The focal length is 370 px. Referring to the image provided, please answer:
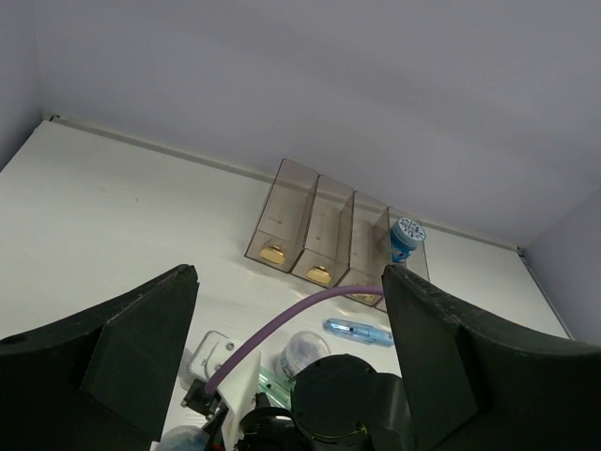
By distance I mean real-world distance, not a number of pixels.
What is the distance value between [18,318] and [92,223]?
15.9 centimetres

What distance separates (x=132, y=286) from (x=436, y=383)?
0.463 metres

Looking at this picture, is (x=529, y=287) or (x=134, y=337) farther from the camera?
(x=529, y=287)

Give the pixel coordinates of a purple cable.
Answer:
[279, 318]

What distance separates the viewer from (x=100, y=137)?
63.4 centimetres

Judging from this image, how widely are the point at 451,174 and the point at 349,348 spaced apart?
47.6 cm

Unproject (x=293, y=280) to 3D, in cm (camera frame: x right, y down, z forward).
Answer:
(-1.5, 8.0, 59.3)

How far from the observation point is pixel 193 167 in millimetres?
681

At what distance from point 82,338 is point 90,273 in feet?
1.479

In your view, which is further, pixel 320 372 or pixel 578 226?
pixel 578 226

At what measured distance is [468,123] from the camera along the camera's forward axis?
0.724m

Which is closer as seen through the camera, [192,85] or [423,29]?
[423,29]

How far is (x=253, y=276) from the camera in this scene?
0.567 metres

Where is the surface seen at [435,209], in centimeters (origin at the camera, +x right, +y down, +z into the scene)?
(31.8, -5.3, 88.2)

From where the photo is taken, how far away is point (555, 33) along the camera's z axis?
0.613 metres

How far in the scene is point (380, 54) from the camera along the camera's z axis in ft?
2.029

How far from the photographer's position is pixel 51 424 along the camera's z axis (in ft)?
0.222

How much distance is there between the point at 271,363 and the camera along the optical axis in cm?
48.2
